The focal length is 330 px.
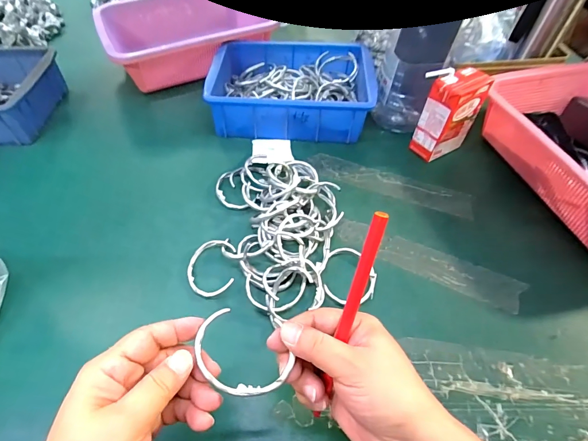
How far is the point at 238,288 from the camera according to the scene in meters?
0.365

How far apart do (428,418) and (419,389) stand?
0.016 meters

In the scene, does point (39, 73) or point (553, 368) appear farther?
point (39, 73)

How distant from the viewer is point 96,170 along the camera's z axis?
0.474 m

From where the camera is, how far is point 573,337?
349 millimetres

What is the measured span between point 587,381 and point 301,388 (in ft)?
0.910

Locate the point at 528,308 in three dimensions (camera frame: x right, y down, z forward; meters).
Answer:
(0.240, 0.091, 0.367)

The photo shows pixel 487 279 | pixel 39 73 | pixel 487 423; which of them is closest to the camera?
pixel 487 423

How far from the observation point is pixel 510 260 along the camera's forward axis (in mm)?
408

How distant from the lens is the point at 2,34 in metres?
0.617

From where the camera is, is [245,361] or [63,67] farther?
[63,67]

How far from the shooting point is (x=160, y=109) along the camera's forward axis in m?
0.563

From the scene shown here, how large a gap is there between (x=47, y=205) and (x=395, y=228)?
0.449 meters

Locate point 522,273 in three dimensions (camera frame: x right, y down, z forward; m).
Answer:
(0.253, 0.059, 0.397)

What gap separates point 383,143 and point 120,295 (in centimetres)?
41.6

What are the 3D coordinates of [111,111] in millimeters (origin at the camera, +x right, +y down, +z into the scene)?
(-316, -187, 550)

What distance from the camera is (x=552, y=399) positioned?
1.044ft

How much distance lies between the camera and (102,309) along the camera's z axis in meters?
0.340

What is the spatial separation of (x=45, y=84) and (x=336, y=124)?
46.6cm

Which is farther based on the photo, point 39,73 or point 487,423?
point 39,73

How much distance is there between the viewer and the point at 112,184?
1.508 ft

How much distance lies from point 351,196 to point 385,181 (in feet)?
0.189

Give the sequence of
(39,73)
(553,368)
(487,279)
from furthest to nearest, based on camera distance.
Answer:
(39,73) > (487,279) > (553,368)
